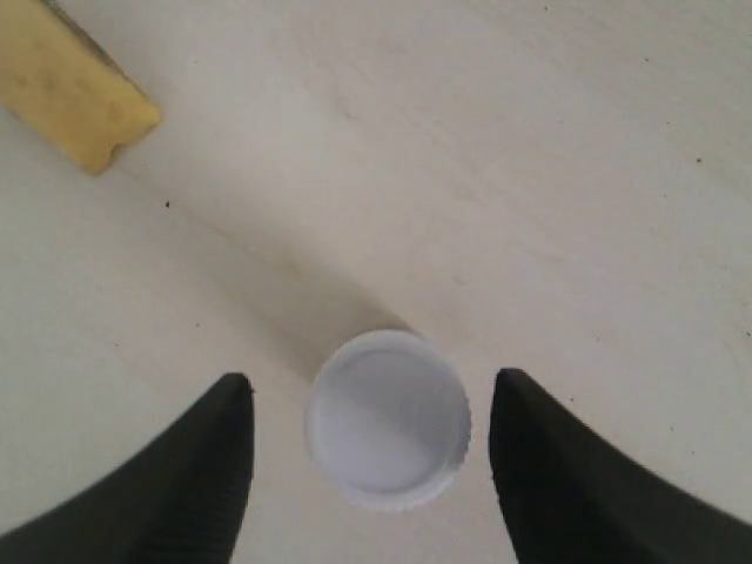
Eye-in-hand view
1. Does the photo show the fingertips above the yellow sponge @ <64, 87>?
No.
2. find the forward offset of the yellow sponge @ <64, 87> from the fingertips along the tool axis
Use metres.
Around 0.099 metres.
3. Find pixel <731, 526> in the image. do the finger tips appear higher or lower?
Higher.
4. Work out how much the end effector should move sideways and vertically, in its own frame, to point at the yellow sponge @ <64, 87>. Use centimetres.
10.0 centimetres left and 5.7 centimetres up.
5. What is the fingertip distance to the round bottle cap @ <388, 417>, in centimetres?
Around 0.5 centimetres.
